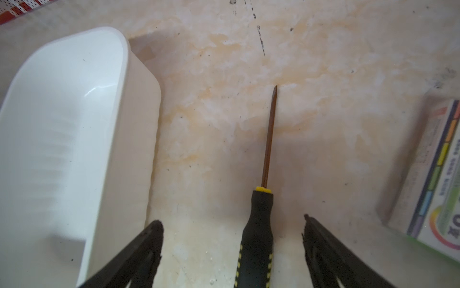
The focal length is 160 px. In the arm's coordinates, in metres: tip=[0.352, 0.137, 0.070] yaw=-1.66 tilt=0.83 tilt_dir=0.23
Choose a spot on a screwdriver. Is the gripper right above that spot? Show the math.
Screwdriver: pixel (257, 233)
Where the gripper would land: (247, 221)
Offset right in the image ≈ 0.009 m
Offset up in the image ≈ -0.007 m
Image right, in the arm's axes = (cos(yaw), sin(yaw)) = (cos(-1.66), sin(-1.66)) = (-0.089, -0.996)
Image up, in the arm's axes = (-sin(yaw), cos(yaw)) = (0.996, -0.089)
Move = offset right × image right + offset up × image up = 0.009 × (-0.089, -0.996) + (-0.007) × (0.996, -0.089) = (-0.008, -0.008) m
Goal = tip + move = (0.352, 0.137) + (-0.008, -0.008) = (0.344, 0.129) m
Length of the move = √((-0.008)² + (-0.008)²) = 0.011 m
Lined up (within 0.02 m)? 0.011 < 0.02, so yes
